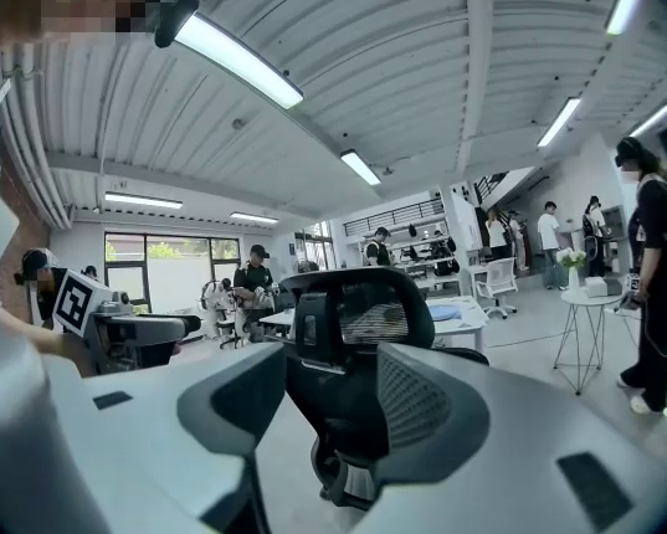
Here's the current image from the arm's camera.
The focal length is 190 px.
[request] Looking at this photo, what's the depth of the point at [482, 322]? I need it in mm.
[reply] That's 785 millimeters.
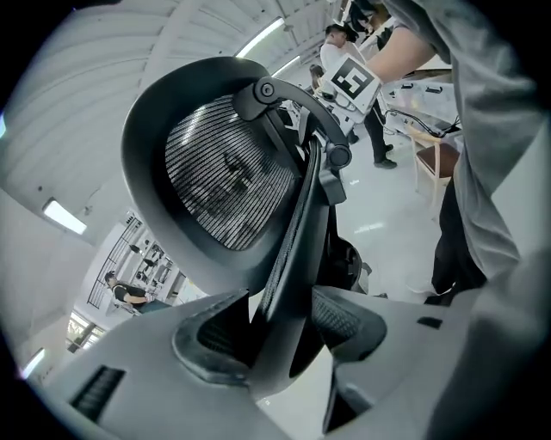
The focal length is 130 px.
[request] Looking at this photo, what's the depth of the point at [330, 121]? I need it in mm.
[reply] That's 216 millimeters.
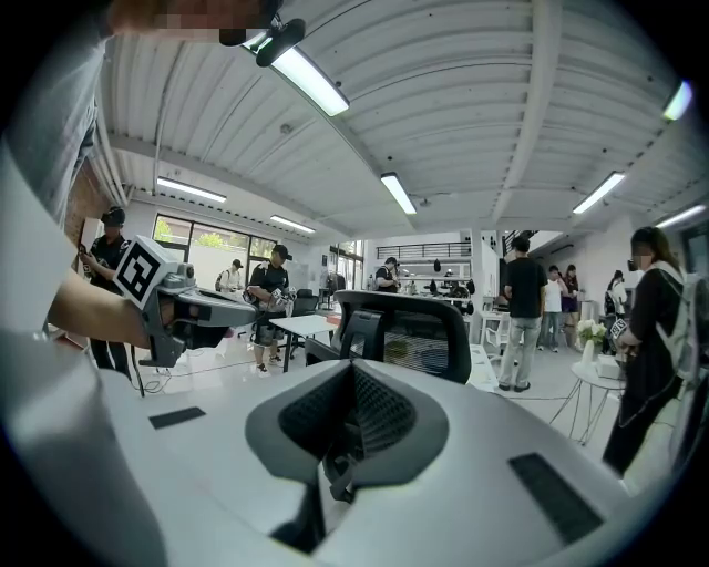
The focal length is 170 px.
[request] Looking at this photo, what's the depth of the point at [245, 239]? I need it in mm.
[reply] That's 4439 millimeters.
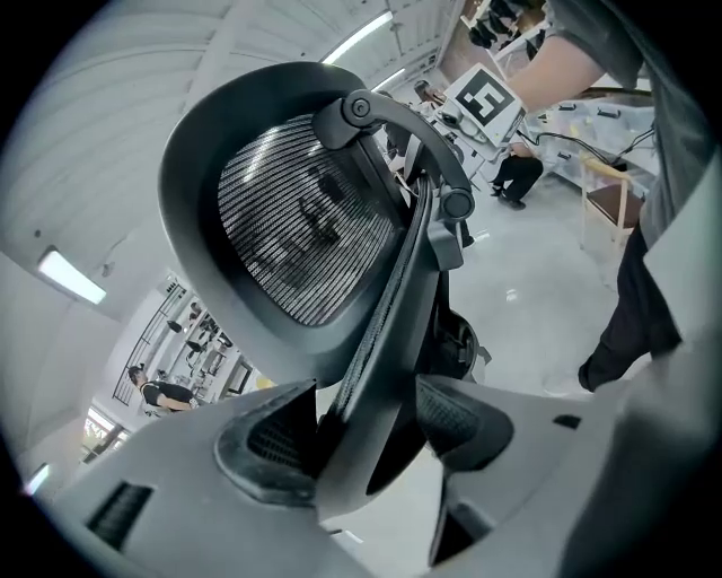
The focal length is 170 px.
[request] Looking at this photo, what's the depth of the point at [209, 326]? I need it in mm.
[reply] That's 2421 millimeters.
